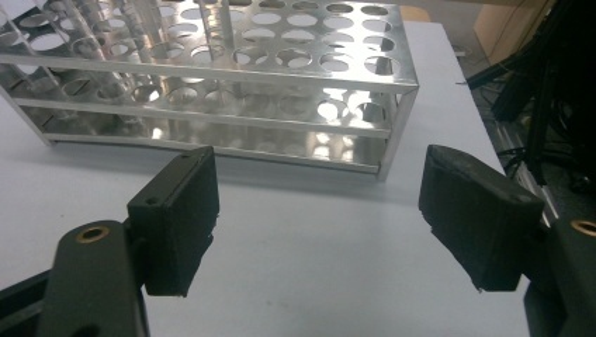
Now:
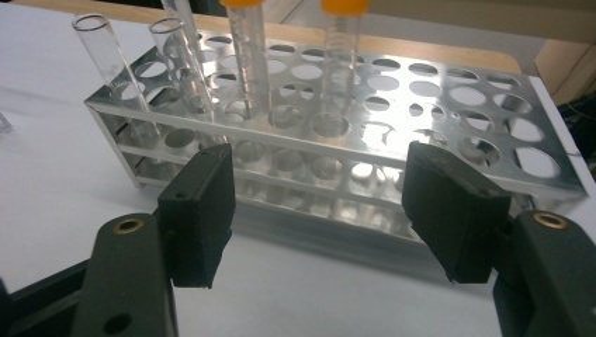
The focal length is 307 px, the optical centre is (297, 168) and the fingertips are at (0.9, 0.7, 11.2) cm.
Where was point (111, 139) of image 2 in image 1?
[6, 94]
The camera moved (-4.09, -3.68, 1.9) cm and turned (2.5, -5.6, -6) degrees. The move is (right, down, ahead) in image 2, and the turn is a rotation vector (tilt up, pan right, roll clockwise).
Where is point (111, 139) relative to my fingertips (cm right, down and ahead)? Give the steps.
In image 1: (6, 94)
Lens distortion: small
Corrected for the turn = (6, 94) rotated by (-2.5, 5.6, 6) degrees = (68, 88)
Disparity in y = 88 - 139 = -51 px
Pixels from centre = 88 - 168 = -80 px
Depth = (focal length × move down - pixels from centre × move ahead) / disparity = (307 × (-3.68) - (-80) × 1.9) / (-51) = (-1129.76 - (-152)) / (-51) = -977.76 / (-51) = 19.2 cm
Right of the camera = (x - centre x) × depth / focal length = (111 - 297) × 19.2 / 307 = -11.6 cm
Down from the camera = (y - centre y) × depth / focal length = (139 - 168) × 19.2 / 307 = -1.8 cm
From the fingertips = (right, down, depth) - fingertips = (-11.6, -1.8, 19.2) - (0.9, 0.7, 11.2) = (-12.5, -2.5, 8.0) cm
Would closing now pinch that exact spot? no
